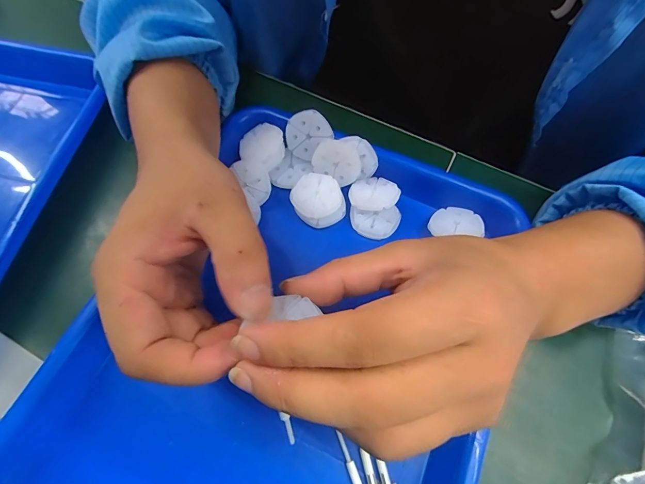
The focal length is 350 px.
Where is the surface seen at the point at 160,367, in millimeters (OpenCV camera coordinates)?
(-66, 51, 143)

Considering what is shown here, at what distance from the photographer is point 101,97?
0.295 m

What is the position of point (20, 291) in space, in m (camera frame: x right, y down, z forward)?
(-0.217, 0.035, 0.252)

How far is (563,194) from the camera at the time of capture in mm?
239

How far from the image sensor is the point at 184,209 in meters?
0.165

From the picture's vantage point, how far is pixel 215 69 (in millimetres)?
270

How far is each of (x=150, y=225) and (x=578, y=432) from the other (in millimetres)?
288

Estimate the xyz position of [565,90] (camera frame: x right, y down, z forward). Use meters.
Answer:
(0.159, -0.099, 0.230)

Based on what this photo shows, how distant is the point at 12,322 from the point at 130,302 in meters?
0.168

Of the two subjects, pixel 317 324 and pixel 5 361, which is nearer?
pixel 317 324

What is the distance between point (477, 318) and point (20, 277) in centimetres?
30.2

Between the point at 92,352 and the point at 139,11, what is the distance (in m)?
0.238

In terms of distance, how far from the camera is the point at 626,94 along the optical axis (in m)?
0.239

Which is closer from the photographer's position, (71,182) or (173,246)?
(173,246)

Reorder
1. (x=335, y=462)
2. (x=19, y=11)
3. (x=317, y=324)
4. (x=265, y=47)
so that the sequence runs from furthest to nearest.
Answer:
(x=19, y=11) → (x=265, y=47) → (x=335, y=462) → (x=317, y=324)

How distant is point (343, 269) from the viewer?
0.172 m

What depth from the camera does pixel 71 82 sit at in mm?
320

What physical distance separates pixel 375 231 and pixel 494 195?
0.305 feet

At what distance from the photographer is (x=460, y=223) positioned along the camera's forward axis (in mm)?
263

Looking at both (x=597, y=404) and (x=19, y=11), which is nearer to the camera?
(x=597, y=404)

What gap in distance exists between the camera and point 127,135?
0.876ft

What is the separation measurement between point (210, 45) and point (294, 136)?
0.280 feet

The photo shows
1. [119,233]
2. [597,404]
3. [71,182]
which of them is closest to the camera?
[119,233]
